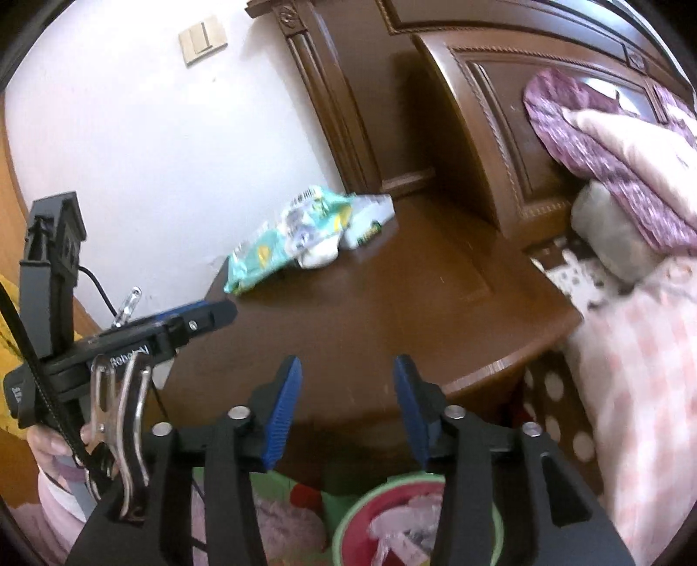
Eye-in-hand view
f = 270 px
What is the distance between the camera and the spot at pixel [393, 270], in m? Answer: 0.294
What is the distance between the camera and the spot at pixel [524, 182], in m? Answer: 0.280
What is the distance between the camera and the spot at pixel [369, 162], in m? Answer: 0.417
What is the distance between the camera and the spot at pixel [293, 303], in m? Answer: 0.307
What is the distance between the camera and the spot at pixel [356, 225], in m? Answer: 0.358
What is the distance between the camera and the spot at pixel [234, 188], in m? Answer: 0.451
